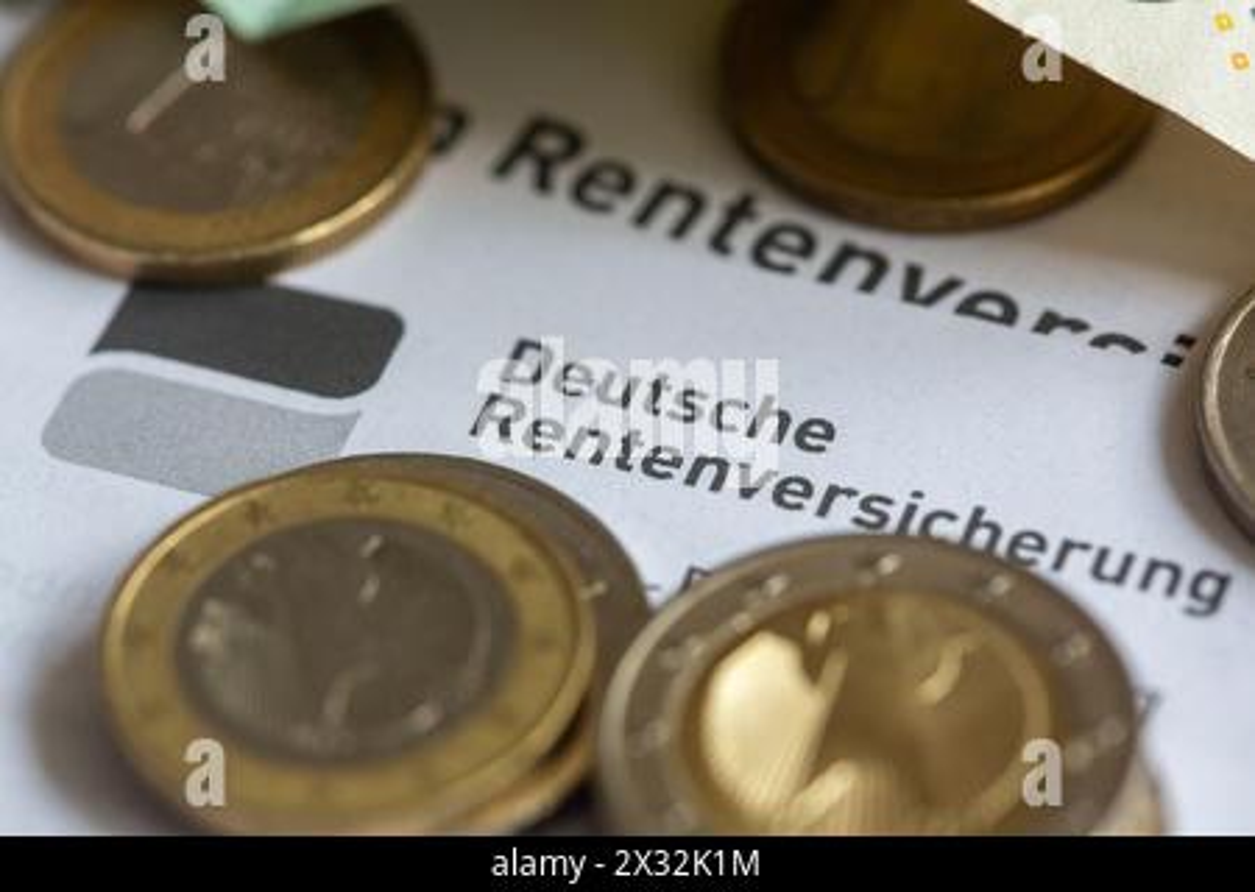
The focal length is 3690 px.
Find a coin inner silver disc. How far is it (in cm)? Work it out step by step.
Position in the image: (347, 639)
Edges: (179, 656), (511, 623)
Span in the image = √((511 − 179)² + (656 − 623)²) = 334 px
Physical span ≈ 1.6 cm
Distance = focal length × physical span ÷ span in the image = 3690 × 1.6 ÷ 334 = 17.7 cm
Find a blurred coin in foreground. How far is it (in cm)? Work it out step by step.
Position in the image: (868, 701)
Edges: (606, 706), (1130, 695)
Span in the image = √((1130 − 606)² + (706 − 695)²) = 524 px
Physical span ≈ 2.5 cm
Distance = focal length × physical span ÷ span in the image = 3690 × 2.5 ÷ 524 = 17.6 cm
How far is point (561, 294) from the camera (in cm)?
19.9
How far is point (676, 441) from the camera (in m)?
0.191
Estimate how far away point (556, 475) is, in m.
0.190
